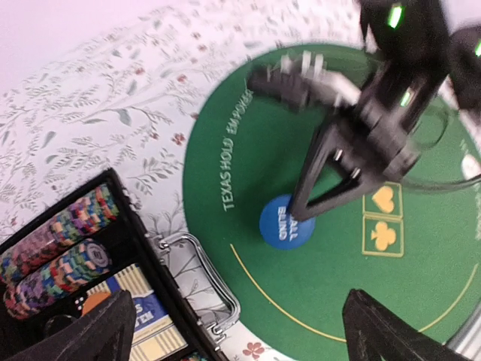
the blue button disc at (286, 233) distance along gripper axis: 0.11 m
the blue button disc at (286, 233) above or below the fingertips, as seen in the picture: Above
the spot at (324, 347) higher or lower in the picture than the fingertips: Lower
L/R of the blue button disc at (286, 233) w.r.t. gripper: Right
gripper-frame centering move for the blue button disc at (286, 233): Right by 0.04 m, then down by 0.05 m
